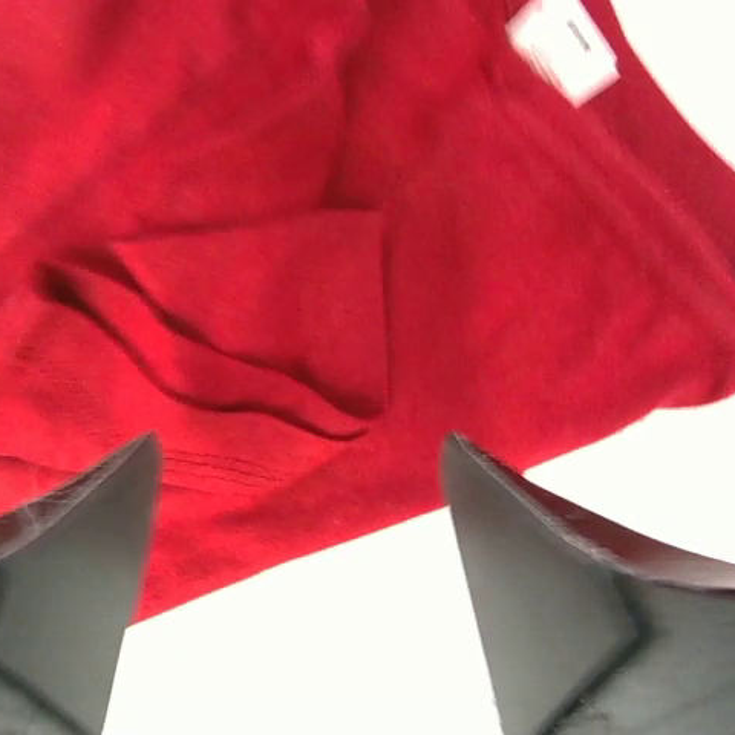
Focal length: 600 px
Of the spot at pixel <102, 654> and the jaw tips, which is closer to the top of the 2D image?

The jaw tips

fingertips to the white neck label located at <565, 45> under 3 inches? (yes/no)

No

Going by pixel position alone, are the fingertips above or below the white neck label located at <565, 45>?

Below

